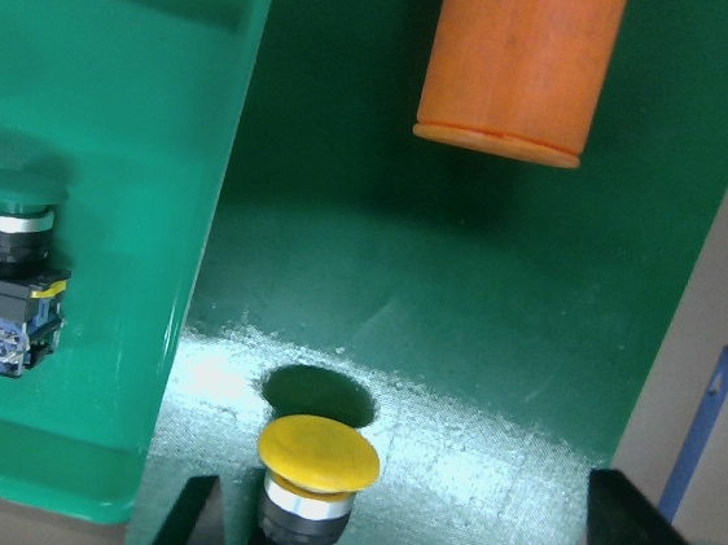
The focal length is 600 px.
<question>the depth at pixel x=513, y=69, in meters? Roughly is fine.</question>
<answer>0.14 m.</answer>
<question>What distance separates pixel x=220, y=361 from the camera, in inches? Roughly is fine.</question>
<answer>8 in.</answer>
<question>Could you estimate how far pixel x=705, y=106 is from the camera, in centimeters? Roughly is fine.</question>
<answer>18 cm.</answer>
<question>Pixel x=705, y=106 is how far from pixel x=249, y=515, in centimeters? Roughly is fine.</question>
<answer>19 cm.</answer>
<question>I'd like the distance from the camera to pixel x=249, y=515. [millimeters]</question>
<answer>205 mm.</answer>
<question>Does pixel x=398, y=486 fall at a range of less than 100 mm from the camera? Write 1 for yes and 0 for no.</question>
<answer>0</answer>
